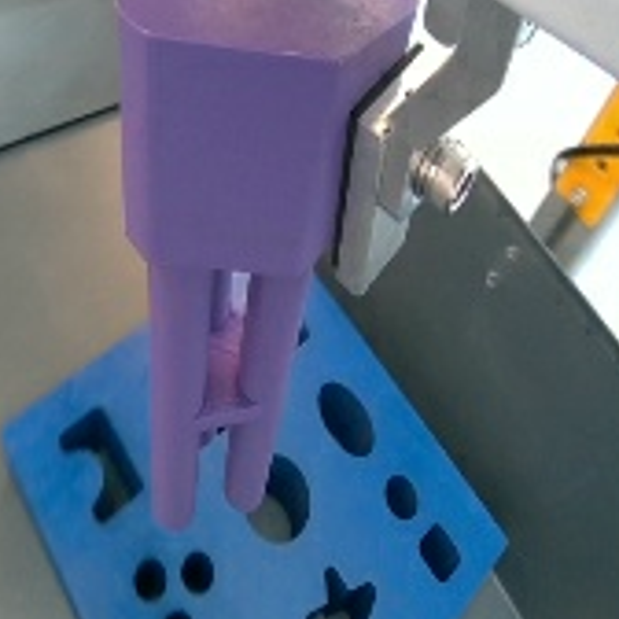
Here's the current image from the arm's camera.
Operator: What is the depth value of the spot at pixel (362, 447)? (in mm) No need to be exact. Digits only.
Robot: 410
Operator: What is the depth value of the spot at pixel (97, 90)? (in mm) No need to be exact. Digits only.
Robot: 512
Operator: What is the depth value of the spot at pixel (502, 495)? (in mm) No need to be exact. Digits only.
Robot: 419
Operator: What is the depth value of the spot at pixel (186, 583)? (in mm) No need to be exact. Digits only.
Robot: 343
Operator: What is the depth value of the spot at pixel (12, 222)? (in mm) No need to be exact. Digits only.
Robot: 445
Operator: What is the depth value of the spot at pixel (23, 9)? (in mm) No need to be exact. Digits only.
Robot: 468
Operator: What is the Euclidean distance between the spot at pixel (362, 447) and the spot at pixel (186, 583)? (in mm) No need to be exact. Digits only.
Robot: 139
